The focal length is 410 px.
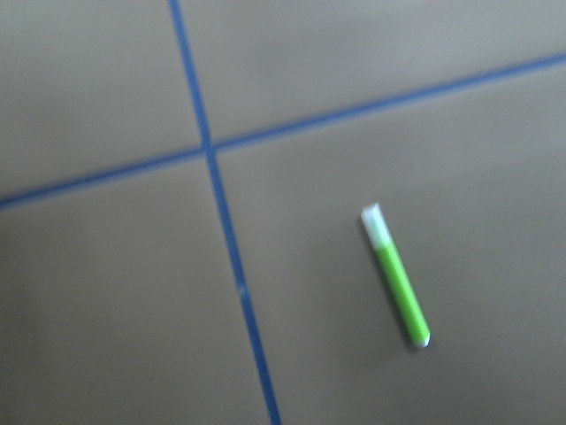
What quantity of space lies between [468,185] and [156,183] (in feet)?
0.960

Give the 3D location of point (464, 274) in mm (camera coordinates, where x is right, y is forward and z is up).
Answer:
(170, 385, -56)

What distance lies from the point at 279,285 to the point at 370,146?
15.6 cm

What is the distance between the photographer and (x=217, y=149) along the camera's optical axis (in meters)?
0.385

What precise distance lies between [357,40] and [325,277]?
225 mm

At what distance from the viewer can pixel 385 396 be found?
382 mm

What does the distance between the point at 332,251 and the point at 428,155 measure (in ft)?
0.421

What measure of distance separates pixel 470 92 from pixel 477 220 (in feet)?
0.398

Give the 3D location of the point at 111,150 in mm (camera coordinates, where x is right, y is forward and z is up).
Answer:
(-160, 385, 61)

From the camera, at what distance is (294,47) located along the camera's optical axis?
38.8cm

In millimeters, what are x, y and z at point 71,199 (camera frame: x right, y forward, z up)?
(-198, 383, 14)

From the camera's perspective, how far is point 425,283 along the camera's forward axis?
38.4cm

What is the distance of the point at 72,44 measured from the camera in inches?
15.19

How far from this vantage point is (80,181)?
38.4cm

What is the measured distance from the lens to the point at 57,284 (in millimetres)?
381

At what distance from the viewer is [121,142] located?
38.5 centimetres

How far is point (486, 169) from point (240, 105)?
23.9cm

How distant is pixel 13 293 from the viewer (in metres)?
0.381
